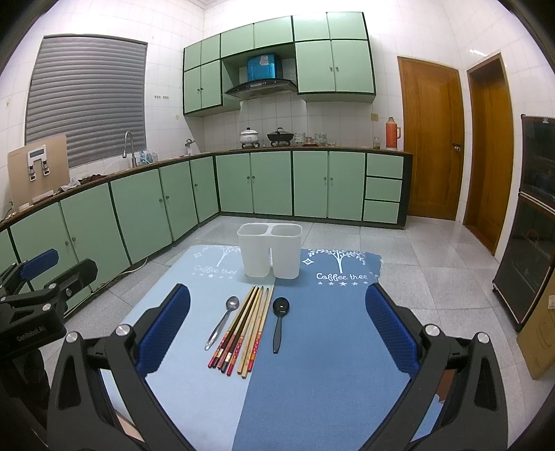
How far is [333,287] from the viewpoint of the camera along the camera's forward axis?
0.477 meters

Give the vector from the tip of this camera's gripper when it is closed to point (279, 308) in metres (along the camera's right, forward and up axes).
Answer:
(0.000, 0.283, -0.129)

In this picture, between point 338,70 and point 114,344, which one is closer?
point 114,344

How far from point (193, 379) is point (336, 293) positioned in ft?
1.146

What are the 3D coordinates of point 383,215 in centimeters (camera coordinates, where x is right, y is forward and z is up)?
(104.3, 194.3, 11.1)

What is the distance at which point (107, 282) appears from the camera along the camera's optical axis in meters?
1.161

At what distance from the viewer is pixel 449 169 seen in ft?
6.295

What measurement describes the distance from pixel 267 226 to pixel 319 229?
5.130 ft

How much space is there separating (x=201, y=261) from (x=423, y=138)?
102.71 inches

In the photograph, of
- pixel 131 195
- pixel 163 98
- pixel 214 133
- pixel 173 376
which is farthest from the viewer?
pixel 214 133

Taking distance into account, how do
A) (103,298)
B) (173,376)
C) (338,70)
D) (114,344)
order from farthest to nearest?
(338,70) → (103,298) → (173,376) → (114,344)

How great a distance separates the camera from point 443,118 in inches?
67.32

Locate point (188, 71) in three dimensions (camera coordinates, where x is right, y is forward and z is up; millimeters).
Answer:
(-1175, 2051, 2043)

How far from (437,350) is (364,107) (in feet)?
8.563

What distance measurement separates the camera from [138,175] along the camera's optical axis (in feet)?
4.490

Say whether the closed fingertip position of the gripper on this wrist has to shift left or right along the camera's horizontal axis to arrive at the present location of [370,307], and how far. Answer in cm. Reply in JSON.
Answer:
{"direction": "right", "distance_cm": 4.9}

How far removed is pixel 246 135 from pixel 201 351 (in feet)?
7.776

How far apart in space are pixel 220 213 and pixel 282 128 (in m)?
1.263

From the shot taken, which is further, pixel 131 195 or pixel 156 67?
pixel 156 67

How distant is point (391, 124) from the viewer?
5.585ft

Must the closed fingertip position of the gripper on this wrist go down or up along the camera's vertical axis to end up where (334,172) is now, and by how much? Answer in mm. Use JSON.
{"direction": "up", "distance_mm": 558}

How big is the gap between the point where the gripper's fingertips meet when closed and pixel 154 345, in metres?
0.082

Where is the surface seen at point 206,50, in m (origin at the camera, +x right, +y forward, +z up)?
(-0.899, 1.869, 2.213)

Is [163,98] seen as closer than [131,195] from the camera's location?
No

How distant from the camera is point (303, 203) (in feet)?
7.195

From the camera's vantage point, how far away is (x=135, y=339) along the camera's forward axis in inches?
2.41

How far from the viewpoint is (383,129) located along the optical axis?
2060 millimetres
